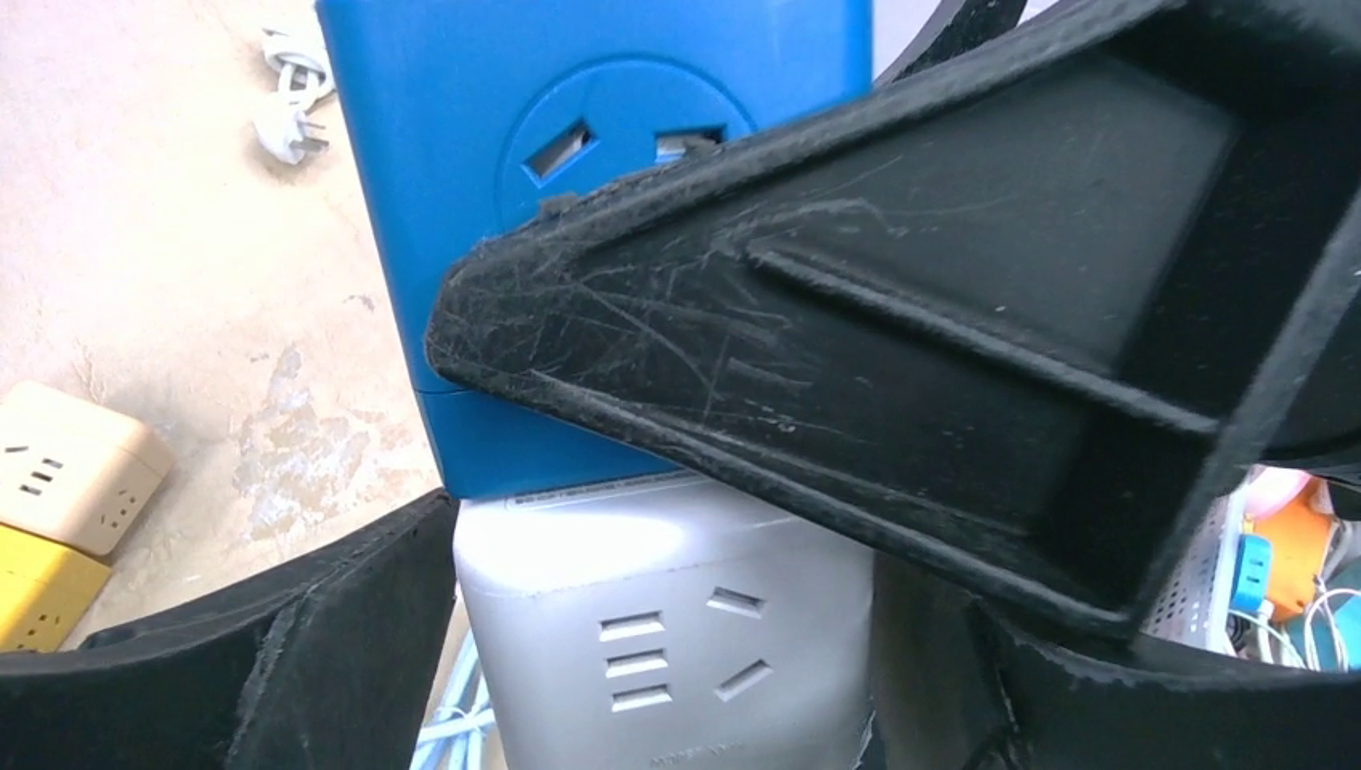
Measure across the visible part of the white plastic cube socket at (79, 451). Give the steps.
True size ≈ 5.8 cm
Edges: (50, 538), (96, 405)
Apparent size = √((96 - 50)² + (538 - 405)²) = 141 px
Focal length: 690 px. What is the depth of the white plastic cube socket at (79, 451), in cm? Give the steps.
Distance = focal length × true size / apparent size = 690 × 5.8 / 141 = 28.4 cm
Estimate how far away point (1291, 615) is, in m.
0.515
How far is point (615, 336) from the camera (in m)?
0.074
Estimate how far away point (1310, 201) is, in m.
0.064
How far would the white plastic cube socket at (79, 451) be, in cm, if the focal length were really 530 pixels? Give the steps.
Distance = focal length × true size / apparent size = 530 × 5.8 / 141 = 21.8 cm
